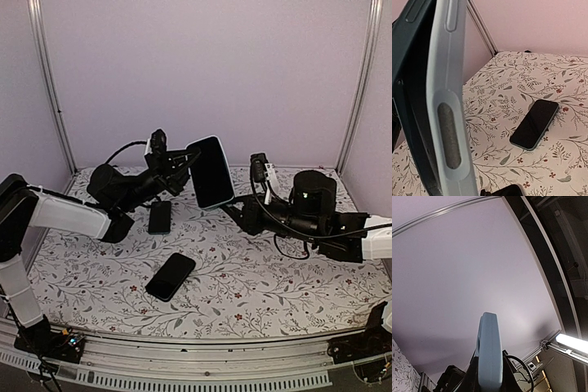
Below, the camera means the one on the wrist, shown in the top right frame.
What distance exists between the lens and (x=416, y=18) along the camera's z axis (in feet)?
0.219

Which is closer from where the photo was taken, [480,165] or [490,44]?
[480,165]

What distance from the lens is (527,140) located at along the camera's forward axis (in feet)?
1.387

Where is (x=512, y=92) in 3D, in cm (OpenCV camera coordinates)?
(7.0, -1.6, 59.0)

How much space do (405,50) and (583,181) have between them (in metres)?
0.358

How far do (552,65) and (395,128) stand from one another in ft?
1.717

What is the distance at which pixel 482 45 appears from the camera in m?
0.876

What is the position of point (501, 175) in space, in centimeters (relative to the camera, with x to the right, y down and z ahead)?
(2.6, 16.7, 39.0)

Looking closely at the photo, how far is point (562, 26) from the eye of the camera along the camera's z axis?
1.882 feet

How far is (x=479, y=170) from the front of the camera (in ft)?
1.382

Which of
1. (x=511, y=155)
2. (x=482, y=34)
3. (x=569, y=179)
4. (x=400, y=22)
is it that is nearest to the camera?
(x=400, y=22)

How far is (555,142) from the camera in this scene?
39.6cm

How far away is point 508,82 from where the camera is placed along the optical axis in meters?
0.642

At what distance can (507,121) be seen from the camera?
19.92 inches

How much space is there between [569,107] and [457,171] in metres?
0.448

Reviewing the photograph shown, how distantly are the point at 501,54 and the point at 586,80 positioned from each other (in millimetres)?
425

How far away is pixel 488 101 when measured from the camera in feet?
1.991

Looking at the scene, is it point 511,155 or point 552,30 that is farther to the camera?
point 552,30

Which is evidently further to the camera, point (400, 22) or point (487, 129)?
point (487, 129)

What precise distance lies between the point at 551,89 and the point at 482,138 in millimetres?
237

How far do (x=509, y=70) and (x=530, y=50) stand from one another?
142 millimetres

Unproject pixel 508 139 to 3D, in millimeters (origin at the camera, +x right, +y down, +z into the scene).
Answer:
(47, 101, 457)

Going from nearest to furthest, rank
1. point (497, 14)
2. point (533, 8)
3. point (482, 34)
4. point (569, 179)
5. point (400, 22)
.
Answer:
point (400, 22) → point (569, 179) → point (533, 8) → point (497, 14) → point (482, 34)
